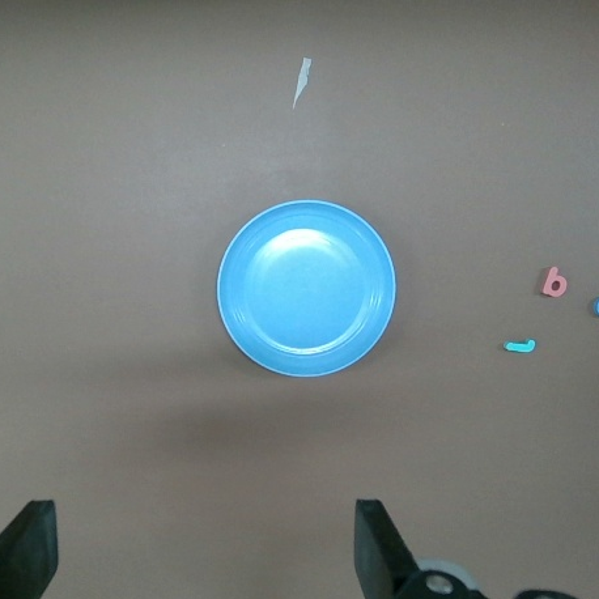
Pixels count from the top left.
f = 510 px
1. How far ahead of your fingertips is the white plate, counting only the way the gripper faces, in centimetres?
There isn't a white plate in this view.
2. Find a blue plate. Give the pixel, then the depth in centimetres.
(306, 288), 57.9 cm
